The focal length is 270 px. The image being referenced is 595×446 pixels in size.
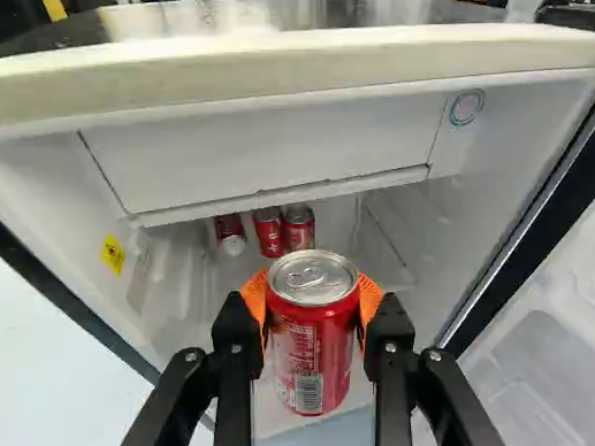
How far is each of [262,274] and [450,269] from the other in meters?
0.338

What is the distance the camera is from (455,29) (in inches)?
6.96

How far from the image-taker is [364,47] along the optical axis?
0.153m

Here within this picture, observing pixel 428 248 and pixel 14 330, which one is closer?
pixel 428 248

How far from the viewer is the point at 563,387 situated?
0.236m

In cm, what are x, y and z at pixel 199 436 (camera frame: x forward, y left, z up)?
(66.4, 23.9, -52.4)

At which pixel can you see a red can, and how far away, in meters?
(311,340), 0.152 meters

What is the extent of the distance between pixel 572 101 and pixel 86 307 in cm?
42.6

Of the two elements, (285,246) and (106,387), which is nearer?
(285,246)

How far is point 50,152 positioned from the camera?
188 mm

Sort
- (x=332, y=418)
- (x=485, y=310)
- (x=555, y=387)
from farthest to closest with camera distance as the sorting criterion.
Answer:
(x=332, y=418)
(x=485, y=310)
(x=555, y=387)

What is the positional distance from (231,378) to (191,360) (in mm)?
22

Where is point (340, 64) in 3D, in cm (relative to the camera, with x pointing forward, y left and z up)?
(15.5, -2.4, 8.7)

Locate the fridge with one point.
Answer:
(281, 66)

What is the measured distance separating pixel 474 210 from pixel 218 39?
33.1cm

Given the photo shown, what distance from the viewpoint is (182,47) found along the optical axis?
151 mm

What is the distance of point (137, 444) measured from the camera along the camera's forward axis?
88mm

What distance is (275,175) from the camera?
27.5cm

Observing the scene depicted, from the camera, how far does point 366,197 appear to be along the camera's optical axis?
2.165 feet
